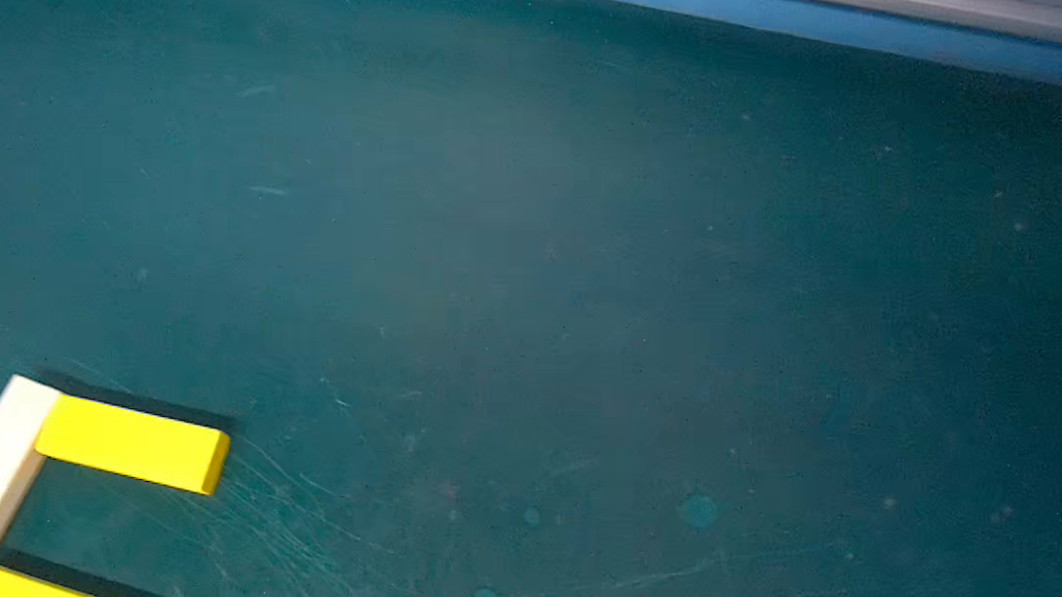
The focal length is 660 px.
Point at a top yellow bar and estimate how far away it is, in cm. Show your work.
Location: (96, 435)
Endpoints: (44, 423), (221, 464)
Size in the image = sqrt((221 - 44)^2 + (464 - 423)^2) = 182 px
Physical size: about 9.8 cm
Depth = focal length * physical size / size in the image = 660 * 9.8 / 182 = 35.5 cm
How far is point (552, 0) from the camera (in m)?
0.461
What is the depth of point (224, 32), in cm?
45.5
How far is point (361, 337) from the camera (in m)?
0.374
